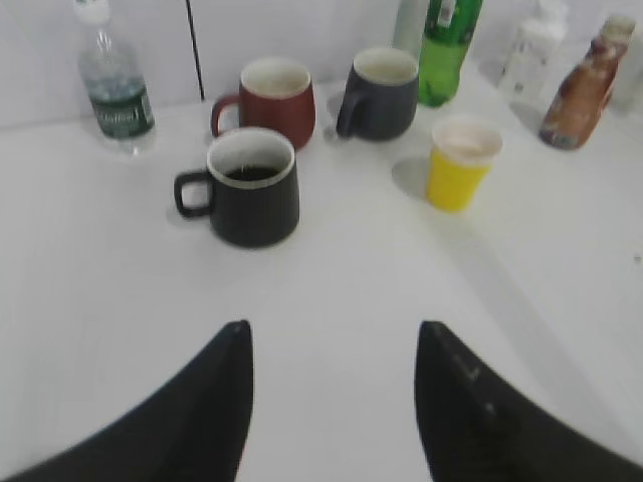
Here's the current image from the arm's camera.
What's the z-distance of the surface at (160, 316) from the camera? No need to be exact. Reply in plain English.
The surface at (160, 316) sits about 17 inches away.

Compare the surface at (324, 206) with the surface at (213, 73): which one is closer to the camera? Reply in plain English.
The surface at (324, 206), I think.

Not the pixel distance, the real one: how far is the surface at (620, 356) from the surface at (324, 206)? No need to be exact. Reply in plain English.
That's roughly 12 inches.

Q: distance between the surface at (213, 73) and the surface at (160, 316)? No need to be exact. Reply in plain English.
My estimate is 14 inches.

